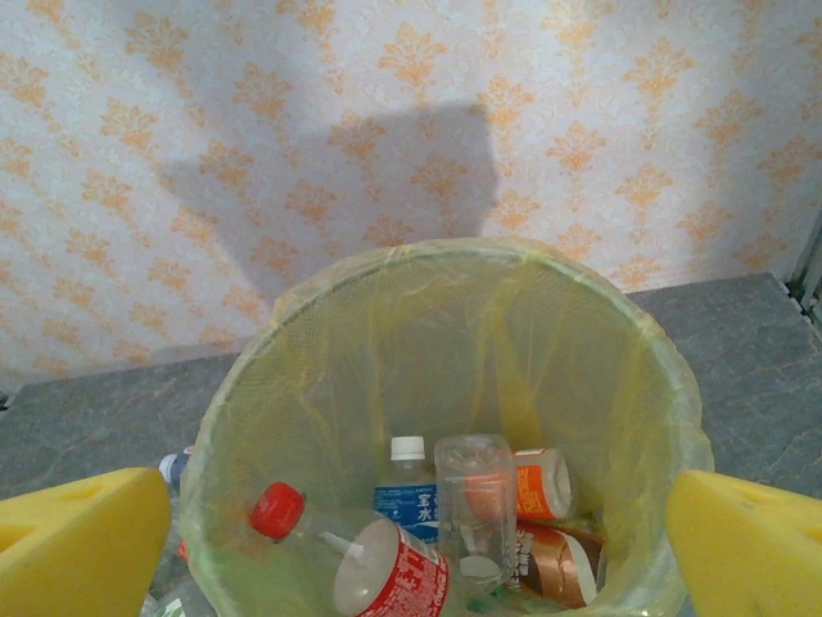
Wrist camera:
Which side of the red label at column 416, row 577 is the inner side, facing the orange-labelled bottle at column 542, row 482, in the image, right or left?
right
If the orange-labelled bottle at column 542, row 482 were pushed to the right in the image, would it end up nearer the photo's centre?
no
